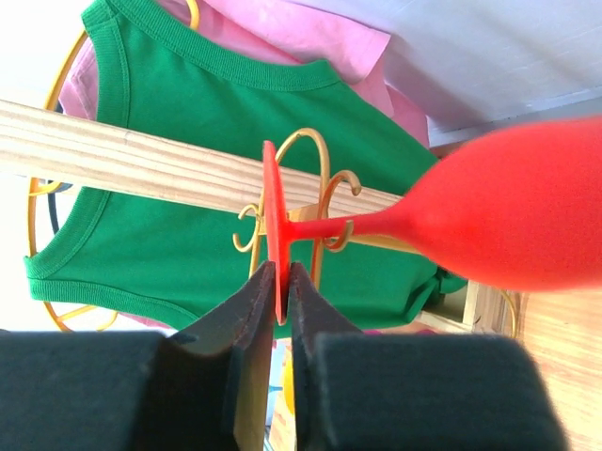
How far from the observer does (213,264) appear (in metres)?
0.371

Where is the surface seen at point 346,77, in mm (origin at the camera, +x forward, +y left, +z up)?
(357, -47, 143)

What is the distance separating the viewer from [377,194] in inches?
14.25

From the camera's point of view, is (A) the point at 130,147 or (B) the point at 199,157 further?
(B) the point at 199,157

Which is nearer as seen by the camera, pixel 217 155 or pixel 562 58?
pixel 217 155

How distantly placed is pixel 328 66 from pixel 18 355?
1.137ft

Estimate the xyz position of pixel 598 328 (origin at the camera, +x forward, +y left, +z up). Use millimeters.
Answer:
(340, -282, -99)

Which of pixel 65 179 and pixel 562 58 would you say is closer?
pixel 65 179

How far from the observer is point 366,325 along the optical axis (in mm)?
445

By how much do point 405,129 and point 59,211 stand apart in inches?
16.40

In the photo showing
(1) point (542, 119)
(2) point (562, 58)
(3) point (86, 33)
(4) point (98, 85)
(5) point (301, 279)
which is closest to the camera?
(5) point (301, 279)

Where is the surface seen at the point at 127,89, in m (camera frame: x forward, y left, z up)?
(0.286, 0.135, 0.105)

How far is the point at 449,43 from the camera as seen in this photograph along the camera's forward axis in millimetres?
349

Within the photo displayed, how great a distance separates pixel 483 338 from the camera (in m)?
0.033

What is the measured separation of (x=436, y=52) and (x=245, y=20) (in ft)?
0.633

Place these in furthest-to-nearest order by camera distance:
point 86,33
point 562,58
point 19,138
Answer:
1. point 562,58
2. point 86,33
3. point 19,138

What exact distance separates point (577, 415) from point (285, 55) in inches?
17.25

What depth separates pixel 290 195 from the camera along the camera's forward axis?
321mm

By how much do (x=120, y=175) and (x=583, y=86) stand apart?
17.84 inches

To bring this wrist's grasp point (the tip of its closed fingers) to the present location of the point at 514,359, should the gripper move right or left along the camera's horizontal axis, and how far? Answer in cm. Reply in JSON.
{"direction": "right", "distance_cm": 2.6}

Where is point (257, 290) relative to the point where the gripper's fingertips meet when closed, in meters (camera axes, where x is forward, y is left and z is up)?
(-0.040, 0.006, -0.001)

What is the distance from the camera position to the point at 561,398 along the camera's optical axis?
35.8cm

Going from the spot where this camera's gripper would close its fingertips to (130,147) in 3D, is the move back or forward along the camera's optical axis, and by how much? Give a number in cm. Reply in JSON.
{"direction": "forward", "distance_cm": 12.0}

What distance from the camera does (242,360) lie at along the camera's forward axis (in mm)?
63

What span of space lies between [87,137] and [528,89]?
43.7cm

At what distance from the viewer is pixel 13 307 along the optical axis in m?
0.744

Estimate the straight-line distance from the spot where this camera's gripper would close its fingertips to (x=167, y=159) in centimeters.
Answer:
17.6
